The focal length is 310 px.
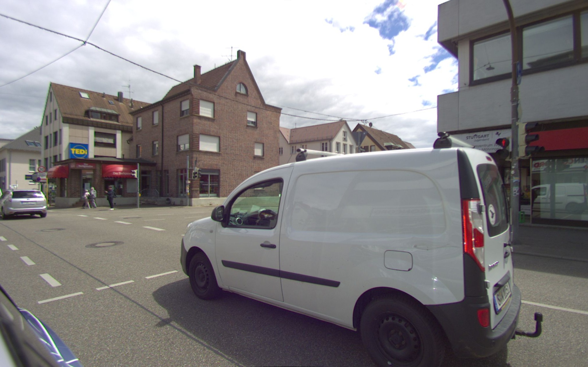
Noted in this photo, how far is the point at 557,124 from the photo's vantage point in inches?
404

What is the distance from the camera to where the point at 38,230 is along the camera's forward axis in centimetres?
1096

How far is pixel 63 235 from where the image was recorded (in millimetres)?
9752

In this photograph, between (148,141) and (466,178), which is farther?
(148,141)

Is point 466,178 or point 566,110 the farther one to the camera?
point 566,110

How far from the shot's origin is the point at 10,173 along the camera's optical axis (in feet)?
162

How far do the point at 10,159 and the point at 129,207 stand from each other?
129 ft

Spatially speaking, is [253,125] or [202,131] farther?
[253,125]

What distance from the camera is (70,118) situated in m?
38.2

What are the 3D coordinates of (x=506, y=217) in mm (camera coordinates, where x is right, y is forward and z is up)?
(1358, 1908, -214)

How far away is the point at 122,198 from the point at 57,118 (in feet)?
66.8

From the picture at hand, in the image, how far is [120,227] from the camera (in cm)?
1199

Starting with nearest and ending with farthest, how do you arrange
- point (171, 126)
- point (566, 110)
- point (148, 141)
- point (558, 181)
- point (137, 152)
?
point (558, 181) → point (566, 110) → point (171, 126) → point (148, 141) → point (137, 152)

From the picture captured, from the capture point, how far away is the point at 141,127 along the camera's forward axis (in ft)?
106

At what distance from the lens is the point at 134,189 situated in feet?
94.4

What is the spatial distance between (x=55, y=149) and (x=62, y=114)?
4.98 m

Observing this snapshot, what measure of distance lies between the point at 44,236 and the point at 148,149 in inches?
906

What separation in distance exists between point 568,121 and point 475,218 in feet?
37.8

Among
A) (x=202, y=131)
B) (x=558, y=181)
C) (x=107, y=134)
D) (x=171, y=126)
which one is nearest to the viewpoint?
(x=558, y=181)

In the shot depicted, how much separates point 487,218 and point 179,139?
2808 centimetres

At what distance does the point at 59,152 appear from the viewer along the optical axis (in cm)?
3877

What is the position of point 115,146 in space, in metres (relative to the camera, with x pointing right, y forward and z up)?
(-23.75, 41.86, 4.82)

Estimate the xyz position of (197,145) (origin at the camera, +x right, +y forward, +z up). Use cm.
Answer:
(-784, 2592, 309)
